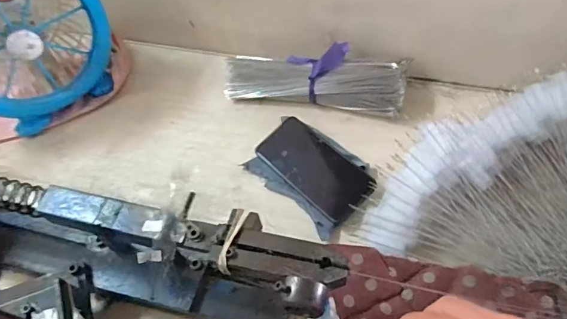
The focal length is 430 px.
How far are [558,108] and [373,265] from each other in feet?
1.002

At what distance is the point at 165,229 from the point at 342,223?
23.3cm

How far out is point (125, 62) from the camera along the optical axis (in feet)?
2.334

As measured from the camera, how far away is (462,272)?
0.424 metres

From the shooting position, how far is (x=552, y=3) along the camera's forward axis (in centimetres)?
52.7

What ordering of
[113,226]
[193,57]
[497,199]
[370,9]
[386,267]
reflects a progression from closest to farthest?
1. [113,226]
2. [386,267]
3. [497,199]
4. [370,9]
5. [193,57]

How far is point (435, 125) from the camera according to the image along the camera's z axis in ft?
1.695

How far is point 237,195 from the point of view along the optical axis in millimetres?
580

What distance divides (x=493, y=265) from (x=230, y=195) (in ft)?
1.100

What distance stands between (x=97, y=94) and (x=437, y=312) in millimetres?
588

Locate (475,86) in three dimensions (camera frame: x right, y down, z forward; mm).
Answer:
(283, -107, 634)

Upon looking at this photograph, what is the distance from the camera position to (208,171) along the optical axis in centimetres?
60.7

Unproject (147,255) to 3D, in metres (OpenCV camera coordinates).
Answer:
(-0.119, 0.085, 0.377)

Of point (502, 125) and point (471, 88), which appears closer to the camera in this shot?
point (502, 125)

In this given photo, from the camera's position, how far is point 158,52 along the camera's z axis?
72.8cm

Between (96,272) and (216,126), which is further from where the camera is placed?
(216,126)

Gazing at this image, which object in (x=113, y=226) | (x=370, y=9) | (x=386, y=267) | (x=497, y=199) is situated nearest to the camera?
(x=113, y=226)

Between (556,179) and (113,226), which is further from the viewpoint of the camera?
(556,179)

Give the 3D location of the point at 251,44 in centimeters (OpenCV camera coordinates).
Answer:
(-5.0, -18.1, 69.0)

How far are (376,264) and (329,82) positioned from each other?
274 millimetres

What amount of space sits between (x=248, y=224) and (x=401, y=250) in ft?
0.654

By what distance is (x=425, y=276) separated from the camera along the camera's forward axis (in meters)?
0.436

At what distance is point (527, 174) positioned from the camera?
51.5 centimetres
